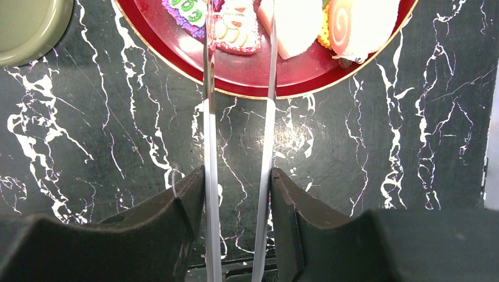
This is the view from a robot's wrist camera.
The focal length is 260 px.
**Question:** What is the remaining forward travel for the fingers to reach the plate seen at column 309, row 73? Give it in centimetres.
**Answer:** 14.7 cm more.

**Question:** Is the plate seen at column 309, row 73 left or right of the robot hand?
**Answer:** Easy: right.

